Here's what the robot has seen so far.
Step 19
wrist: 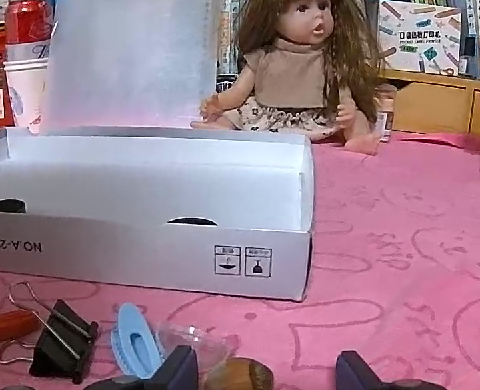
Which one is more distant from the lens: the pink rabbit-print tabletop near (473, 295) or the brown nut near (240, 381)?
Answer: The pink rabbit-print tabletop
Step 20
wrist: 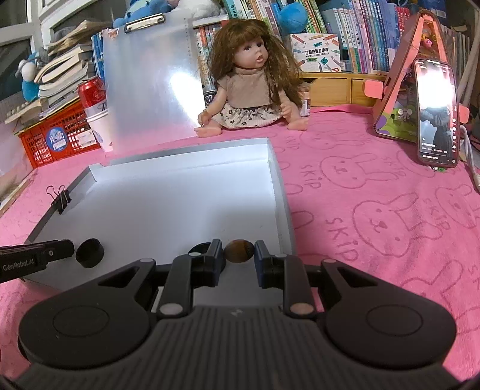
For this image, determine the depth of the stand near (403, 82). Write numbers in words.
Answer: Two hundred sixty-two millimetres
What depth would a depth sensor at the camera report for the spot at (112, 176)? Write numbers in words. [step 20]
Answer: Three hundred twenty-three millimetres
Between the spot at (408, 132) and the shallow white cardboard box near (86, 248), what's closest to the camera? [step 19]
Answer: The shallow white cardboard box near (86, 248)
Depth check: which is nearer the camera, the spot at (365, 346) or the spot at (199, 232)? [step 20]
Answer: The spot at (365, 346)
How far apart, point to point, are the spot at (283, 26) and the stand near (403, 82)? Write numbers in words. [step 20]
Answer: Two hundred eighty-nine millimetres
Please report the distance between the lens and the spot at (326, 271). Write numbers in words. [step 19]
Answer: Two hundred sixty-five millimetres
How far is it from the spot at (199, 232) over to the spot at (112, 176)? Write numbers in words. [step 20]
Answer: Two hundred ten millimetres
